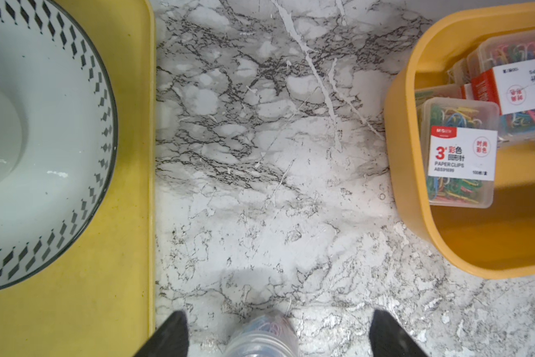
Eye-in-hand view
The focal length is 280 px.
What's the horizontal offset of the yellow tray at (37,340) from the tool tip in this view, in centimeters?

left 18.6 cm

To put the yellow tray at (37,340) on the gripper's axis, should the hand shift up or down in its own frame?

down

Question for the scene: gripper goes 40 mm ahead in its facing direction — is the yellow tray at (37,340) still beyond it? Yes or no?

yes

